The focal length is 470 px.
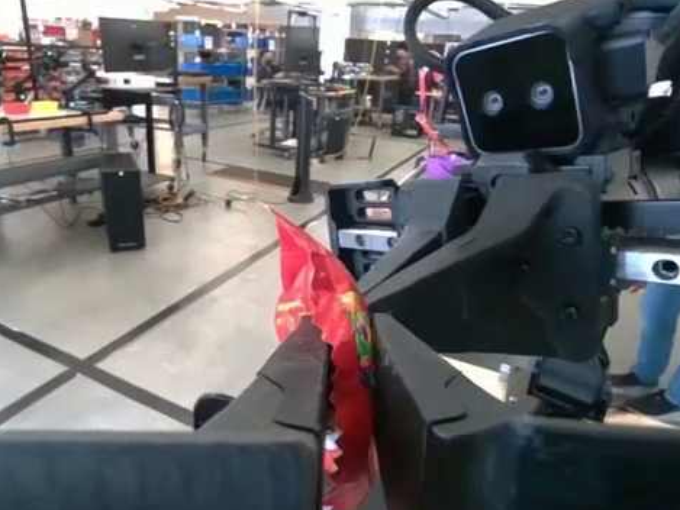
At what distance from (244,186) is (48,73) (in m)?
1.999

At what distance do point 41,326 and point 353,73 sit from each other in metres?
4.781

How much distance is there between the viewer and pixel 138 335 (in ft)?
7.539

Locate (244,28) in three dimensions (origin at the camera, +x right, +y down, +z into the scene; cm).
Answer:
(-122.9, -288.8, 588.5)

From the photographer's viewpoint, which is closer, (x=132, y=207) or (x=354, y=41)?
(x=132, y=207)

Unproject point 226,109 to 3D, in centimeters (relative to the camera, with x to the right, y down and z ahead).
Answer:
(-159.9, -204.3, 647.8)

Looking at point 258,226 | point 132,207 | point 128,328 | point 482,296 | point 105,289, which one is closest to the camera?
point 482,296

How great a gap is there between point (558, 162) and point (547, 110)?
0.019 meters

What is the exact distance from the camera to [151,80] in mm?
4107

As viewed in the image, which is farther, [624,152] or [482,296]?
[624,152]

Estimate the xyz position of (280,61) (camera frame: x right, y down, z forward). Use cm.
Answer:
(-73.2, -234.1, 563.9)

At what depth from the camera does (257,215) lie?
408.6 centimetres

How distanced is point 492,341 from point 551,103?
0.273ft

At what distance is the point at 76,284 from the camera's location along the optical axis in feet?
8.884

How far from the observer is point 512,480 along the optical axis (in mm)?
47

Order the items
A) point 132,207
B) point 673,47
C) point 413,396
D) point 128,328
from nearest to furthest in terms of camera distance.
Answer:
point 413,396
point 673,47
point 128,328
point 132,207

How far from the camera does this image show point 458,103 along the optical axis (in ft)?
0.604

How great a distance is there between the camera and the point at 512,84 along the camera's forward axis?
168 mm

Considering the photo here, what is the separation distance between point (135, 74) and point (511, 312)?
4.501 m

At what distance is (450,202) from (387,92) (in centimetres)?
643.4

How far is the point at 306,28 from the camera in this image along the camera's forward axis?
566.4 centimetres

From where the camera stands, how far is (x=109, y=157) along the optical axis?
331.7 cm

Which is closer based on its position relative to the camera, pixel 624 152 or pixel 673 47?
pixel 624 152
